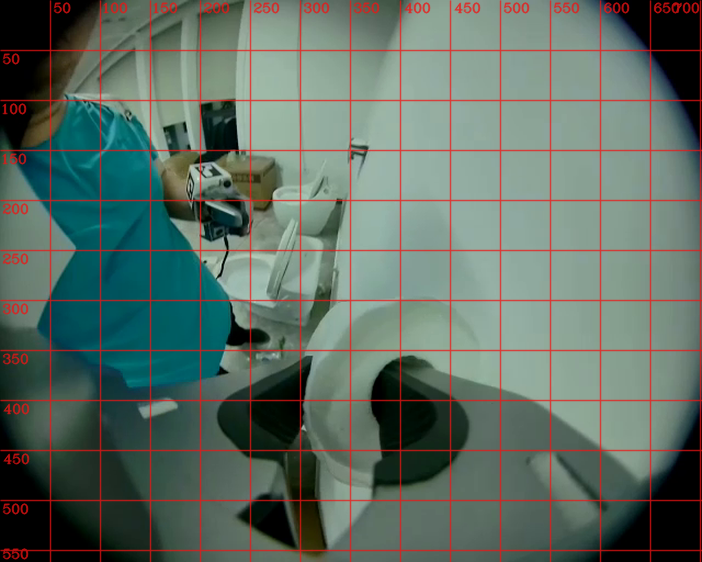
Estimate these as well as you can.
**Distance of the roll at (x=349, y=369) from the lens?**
8.2 centimeters

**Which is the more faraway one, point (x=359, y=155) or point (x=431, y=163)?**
Point (x=359, y=155)

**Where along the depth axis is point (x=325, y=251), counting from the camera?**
163.3 centimeters

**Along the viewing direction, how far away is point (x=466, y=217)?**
13.1 centimeters

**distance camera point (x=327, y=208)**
150.4 centimeters

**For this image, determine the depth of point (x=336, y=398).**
8.0 centimeters

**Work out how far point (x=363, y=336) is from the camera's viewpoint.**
8.3 centimeters

